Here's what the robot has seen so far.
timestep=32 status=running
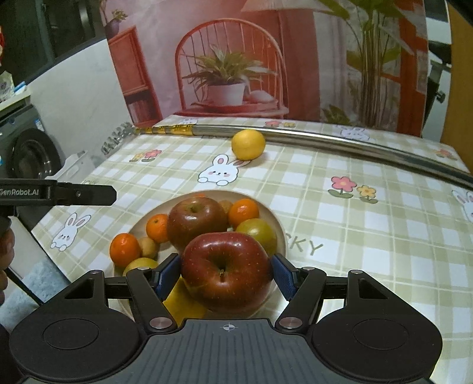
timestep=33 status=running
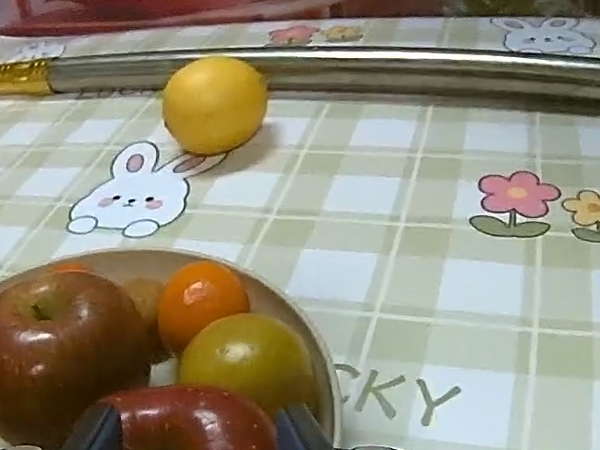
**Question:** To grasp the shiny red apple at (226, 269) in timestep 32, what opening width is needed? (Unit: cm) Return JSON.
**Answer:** {"answer_cm": 5}

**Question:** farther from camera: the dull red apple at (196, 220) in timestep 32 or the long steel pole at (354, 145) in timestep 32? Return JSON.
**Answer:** {"answer": "long steel pole"}

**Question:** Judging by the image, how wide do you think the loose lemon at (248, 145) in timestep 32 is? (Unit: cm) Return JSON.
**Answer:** {"answer_cm": 6}

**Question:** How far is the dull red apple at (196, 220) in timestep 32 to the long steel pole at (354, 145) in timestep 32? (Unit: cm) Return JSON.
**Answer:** {"answer_cm": 32}

